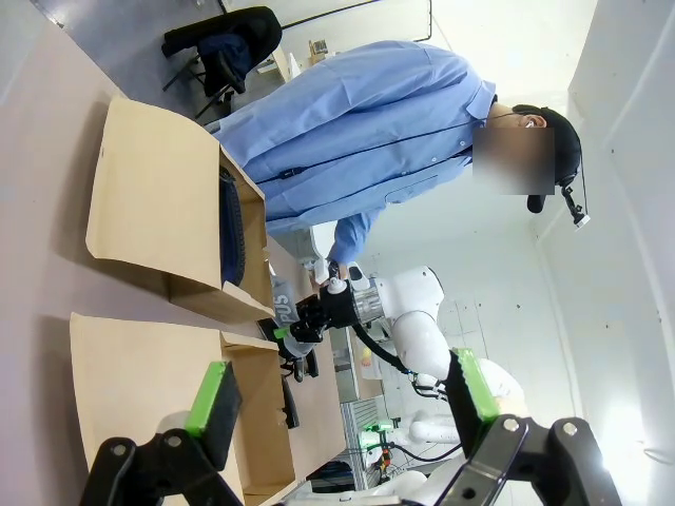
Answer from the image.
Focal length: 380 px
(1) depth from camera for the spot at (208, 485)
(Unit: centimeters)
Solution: Looks like 7.7 cm.
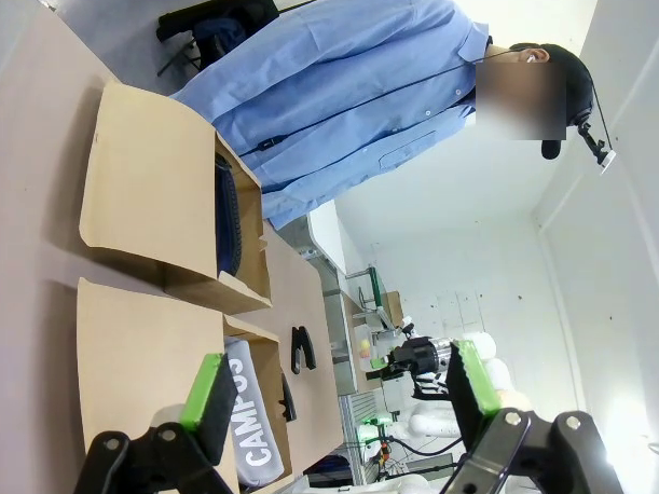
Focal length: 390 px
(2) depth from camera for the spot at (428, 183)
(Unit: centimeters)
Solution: Looks like 361.3 cm.
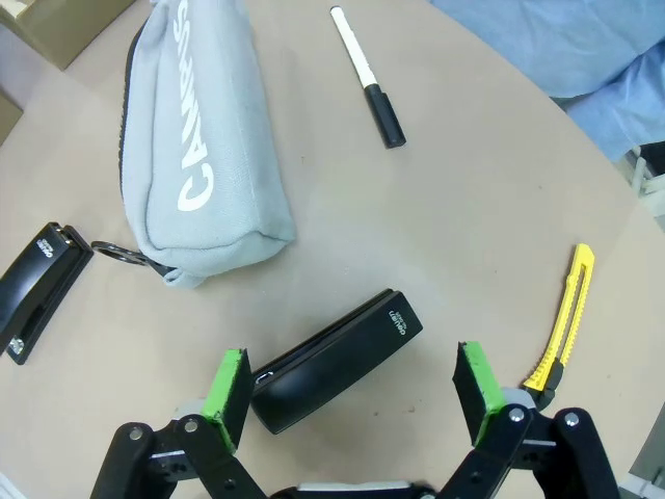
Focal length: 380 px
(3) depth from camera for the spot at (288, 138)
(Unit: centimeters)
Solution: Looks like 26.0 cm.
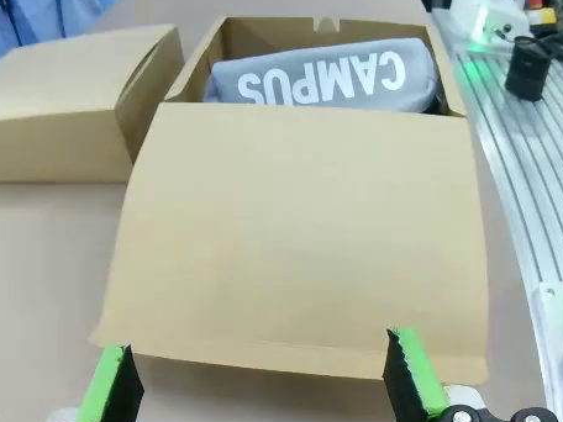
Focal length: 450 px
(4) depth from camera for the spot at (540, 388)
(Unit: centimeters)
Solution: Looks like 25.3 cm.
